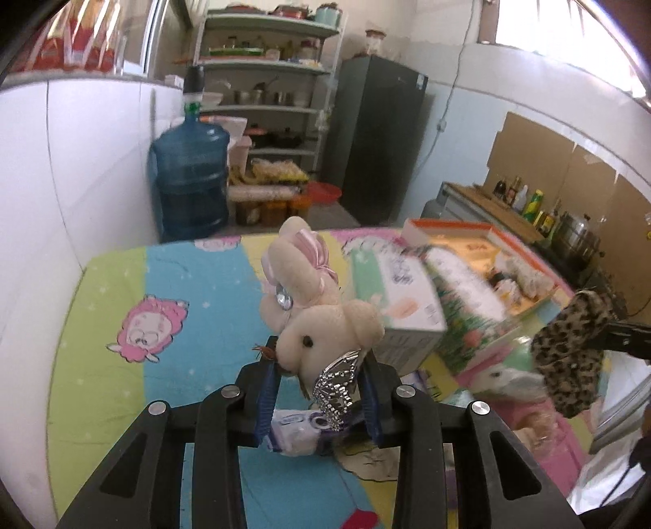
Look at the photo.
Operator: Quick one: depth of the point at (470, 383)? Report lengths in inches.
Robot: About 8 in from the camera.
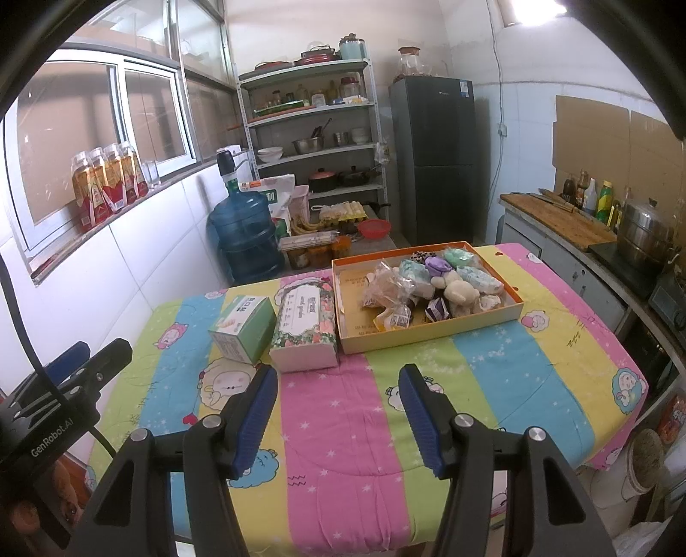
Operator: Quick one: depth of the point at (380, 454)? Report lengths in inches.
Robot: About 10 in from the camera.
